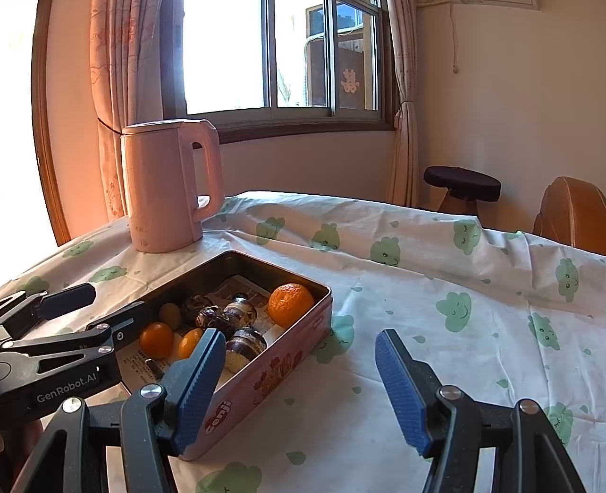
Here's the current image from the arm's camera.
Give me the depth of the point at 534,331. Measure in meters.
Estimated at 0.25 m.
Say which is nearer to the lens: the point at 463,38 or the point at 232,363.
Going with the point at 232,363.
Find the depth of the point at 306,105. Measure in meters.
1.66 m from the camera.
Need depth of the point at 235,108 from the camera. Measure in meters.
The point at 235,108 sits about 1.33 m away.
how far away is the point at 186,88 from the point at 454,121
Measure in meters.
Around 2.08 m.
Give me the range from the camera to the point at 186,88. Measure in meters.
Estimated at 1.07 m.
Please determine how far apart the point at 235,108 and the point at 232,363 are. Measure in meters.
1.40 m
